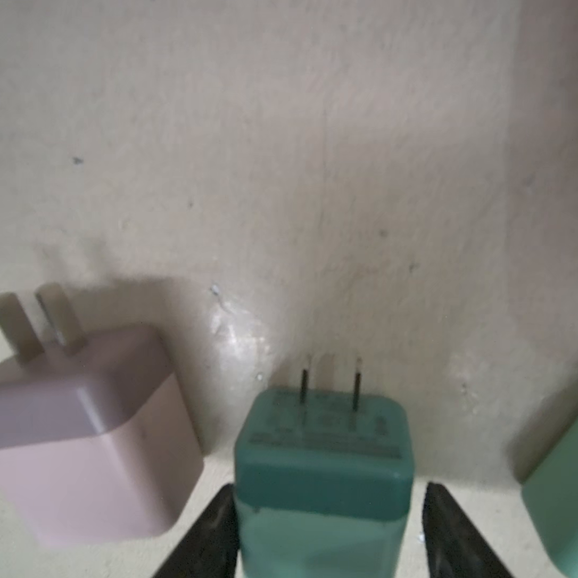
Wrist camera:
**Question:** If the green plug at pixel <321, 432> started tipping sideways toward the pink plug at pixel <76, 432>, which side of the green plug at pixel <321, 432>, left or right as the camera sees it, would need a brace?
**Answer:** Left.

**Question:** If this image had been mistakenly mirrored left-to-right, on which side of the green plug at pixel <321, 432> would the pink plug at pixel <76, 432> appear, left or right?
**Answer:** Right.

